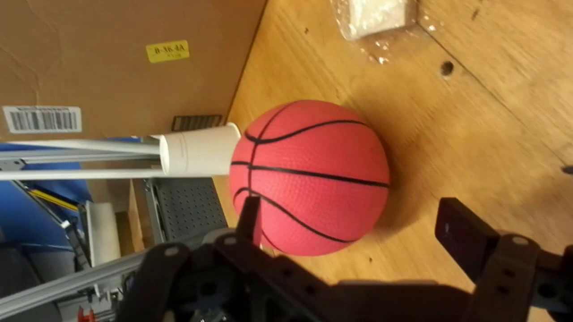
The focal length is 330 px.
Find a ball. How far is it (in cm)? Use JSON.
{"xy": [309, 163], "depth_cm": 20.6}
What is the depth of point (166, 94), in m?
0.454
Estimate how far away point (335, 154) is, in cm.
20.8
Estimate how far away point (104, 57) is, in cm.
37.4
